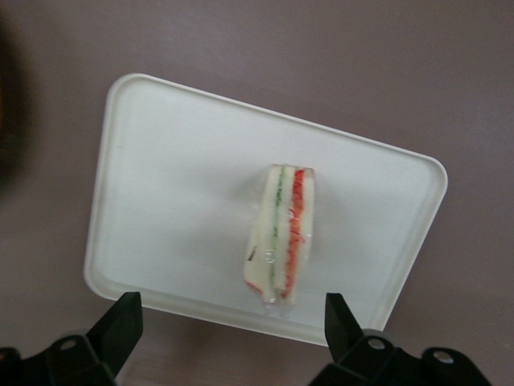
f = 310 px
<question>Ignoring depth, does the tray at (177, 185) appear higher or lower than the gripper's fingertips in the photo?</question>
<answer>higher</answer>
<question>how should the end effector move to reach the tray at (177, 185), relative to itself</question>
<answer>79 millimetres left; 34 millimetres up; 197 millimetres forward</answer>
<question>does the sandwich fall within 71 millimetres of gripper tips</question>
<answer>no</answer>
